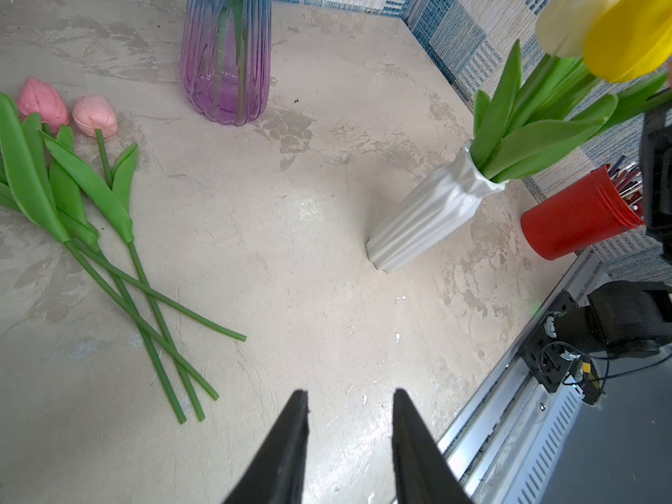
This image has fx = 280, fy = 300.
**Which way, left or right, should the white vase be pushed, as seen from the camera, to bring it to the middle of the picture?**
left

**Would swinging the camera right bring the white vase closer to the middle of the image?**
yes

